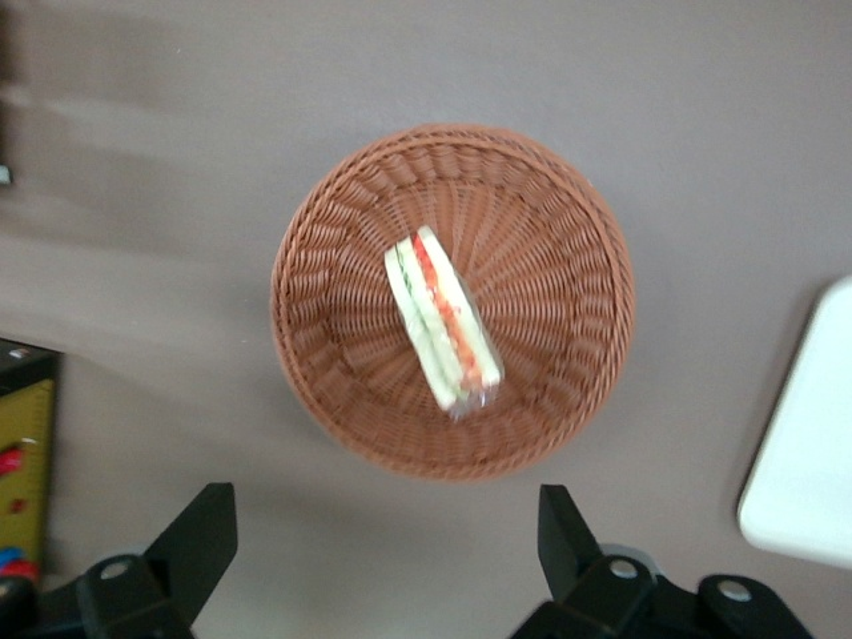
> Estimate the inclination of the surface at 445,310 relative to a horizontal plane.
~40°
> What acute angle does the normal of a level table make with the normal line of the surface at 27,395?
~88°
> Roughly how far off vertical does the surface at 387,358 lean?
~89°
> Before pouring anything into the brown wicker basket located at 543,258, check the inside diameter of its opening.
~274 mm
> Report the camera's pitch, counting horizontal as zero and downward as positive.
~79°
